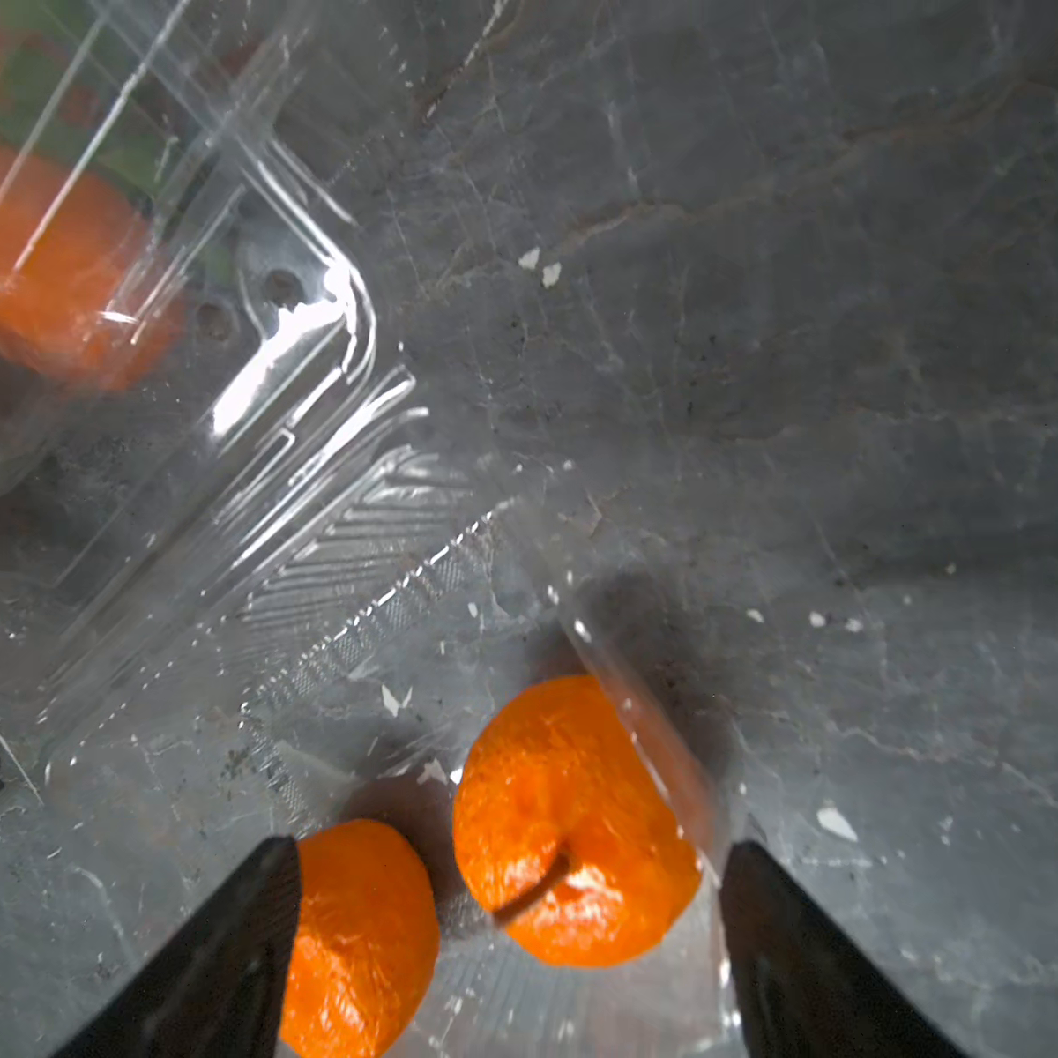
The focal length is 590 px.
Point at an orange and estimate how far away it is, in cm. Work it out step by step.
Position in the image: (556, 795)
Edges: (468, 887), (652, 783)
Apparent span = sqrt((652 - 468)^2 + (887 - 783)^2) = 211 px
Real span ≈ 4.7 cm
Distance from the camera = focal length * real span / apparent span = 590 * 4.7 / 211 = 13.1 cm
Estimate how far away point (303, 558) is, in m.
0.193
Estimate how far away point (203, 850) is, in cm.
22.6
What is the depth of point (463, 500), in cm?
16.9
